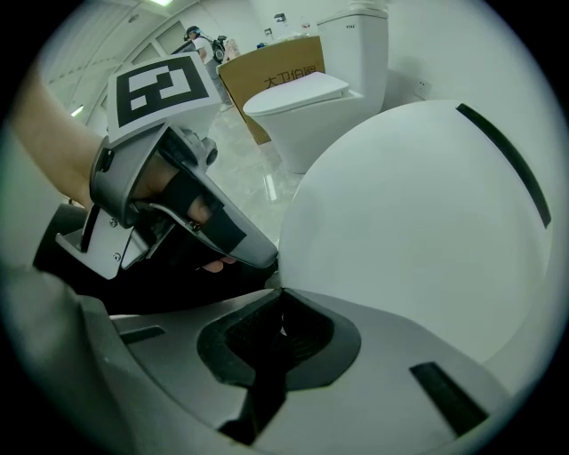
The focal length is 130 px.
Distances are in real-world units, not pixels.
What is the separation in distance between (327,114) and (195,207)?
57.9 cm

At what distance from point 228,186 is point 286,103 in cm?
68.3

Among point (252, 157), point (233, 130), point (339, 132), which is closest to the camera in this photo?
point (339, 132)

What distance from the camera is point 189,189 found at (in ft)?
0.227

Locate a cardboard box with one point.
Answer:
(268, 75)

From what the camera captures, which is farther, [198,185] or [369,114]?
[369,114]

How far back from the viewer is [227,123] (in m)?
1.425

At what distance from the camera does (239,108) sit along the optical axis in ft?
2.371

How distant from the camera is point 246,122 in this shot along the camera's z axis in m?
0.817

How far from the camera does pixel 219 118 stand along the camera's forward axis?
163.5 centimetres

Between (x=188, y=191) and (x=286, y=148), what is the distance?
2.069 feet

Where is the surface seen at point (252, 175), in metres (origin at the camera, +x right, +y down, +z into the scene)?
(-0.215, -0.340, 0.882)

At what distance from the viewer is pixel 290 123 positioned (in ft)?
1.459

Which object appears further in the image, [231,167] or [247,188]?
[231,167]

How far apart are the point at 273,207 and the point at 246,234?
0.653 metres

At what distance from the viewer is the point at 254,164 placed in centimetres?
92.1

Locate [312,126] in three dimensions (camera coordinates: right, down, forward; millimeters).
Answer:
(113, -396, 466)

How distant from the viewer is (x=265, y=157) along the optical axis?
36.20 inches
